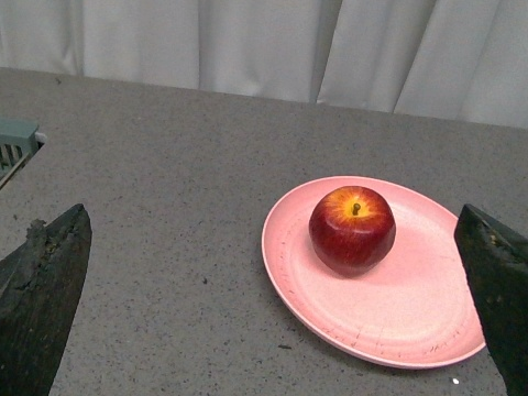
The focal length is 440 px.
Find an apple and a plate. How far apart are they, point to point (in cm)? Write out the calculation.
Apple: at (352, 220), depth ≈ 40.1 cm
Plate: at (406, 316), depth ≈ 39.7 cm
Difference across the image ≈ 10.0 cm
Depth difference = 40.1 - 39.7 = 0.4 cm
Straight-line distance = sqrt(difference across the image^2 + depth difference^2) = sqrt(10.0^2 + 0.4^2) = 10.0 cm
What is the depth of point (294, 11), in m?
0.650
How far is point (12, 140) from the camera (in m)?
0.627
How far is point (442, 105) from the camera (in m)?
0.693
